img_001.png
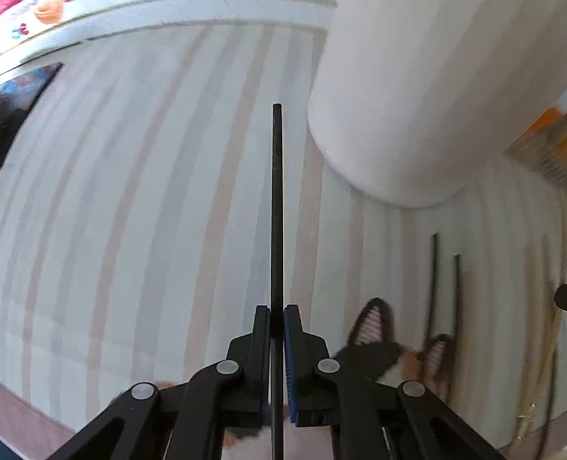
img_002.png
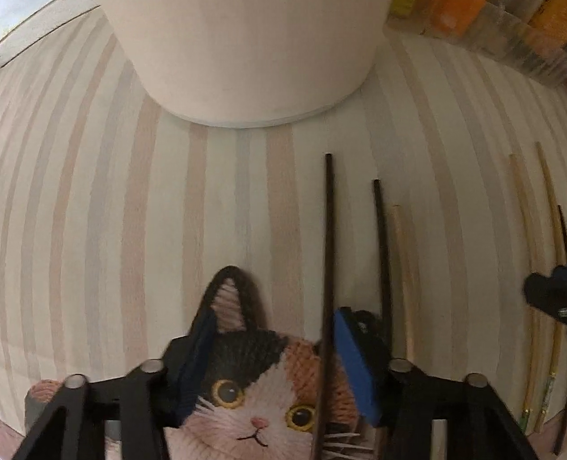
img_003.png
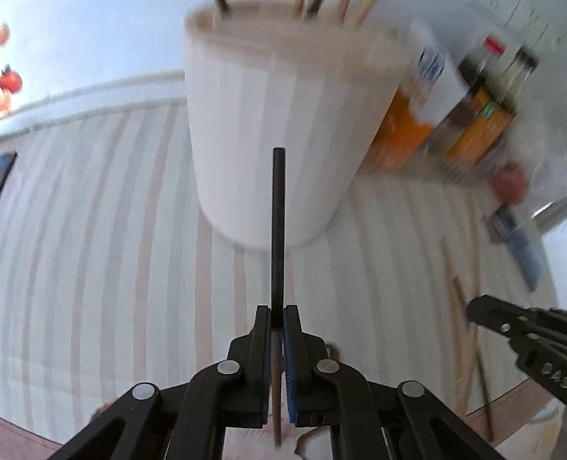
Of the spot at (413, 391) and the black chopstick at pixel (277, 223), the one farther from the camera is the black chopstick at pixel (277, 223).
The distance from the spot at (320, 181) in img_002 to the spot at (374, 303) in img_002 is 3 in.
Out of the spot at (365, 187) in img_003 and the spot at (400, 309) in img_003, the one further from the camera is the spot at (365, 187) in img_003.
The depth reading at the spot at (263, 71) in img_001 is 11 in.
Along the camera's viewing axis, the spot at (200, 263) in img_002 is 5 in out.
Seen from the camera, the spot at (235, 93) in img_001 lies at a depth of 11 in.
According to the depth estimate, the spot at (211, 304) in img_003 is 9 in from the camera.
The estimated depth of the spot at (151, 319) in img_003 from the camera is 9 in.
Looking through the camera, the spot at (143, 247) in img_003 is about 10 in away.
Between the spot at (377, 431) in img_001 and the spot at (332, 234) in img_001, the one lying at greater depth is the spot at (332, 234) in img_001.
